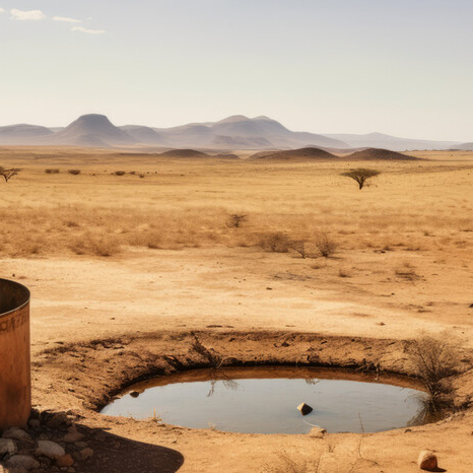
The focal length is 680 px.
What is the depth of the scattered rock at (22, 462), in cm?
602.7
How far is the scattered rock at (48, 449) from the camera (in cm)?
632.4
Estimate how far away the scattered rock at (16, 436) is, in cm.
646.1
